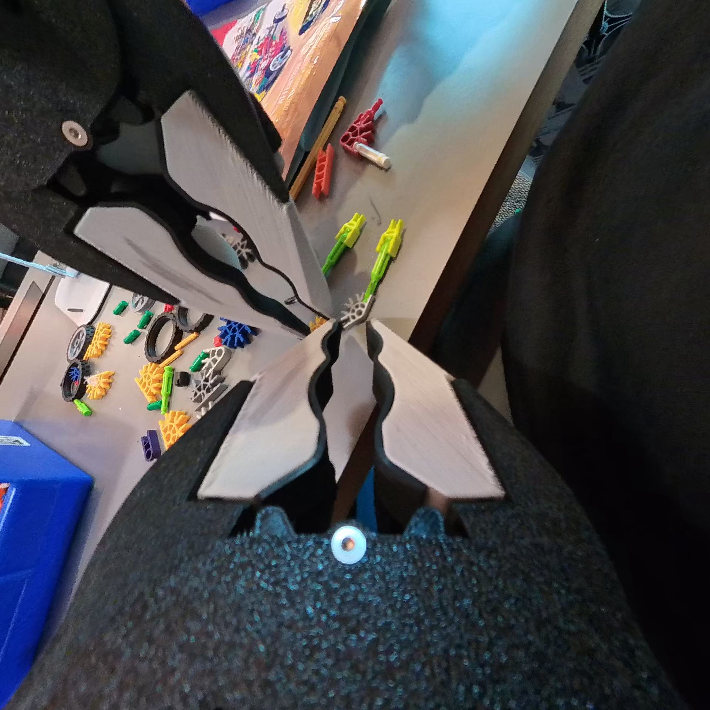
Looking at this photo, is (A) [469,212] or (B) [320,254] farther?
(B) [320,254]

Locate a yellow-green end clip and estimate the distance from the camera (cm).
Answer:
[384,253], 15.7 cm

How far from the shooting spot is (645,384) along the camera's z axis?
82 mm

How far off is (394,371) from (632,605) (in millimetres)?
98

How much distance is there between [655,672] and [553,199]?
0.142 meters

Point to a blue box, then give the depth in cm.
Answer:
[34, 519], 21.1 cm

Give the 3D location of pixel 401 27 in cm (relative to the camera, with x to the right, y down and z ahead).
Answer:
(3.2, -22.6, 20.5)

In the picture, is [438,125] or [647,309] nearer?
[647,309]

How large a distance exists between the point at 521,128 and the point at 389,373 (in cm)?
14.8

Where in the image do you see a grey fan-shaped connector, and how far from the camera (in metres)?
(356, 308), 0.163 metres

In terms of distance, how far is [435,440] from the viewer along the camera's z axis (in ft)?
0.246

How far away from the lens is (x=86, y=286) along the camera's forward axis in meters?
0.369

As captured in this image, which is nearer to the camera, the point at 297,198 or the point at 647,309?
the point at 647,309

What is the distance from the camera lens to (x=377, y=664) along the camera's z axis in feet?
0.129

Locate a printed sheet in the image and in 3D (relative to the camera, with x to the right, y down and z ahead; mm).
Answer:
[307,57], at (-34, -213, 214)

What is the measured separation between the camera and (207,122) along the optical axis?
0.093 meters

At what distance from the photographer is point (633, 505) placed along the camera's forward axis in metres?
0.086

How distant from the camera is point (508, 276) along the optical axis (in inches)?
5.41

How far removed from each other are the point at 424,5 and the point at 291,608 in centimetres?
31.7

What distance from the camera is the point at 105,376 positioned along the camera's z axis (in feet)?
0.927

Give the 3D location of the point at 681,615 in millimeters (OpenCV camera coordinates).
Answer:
(85, 68, 77)
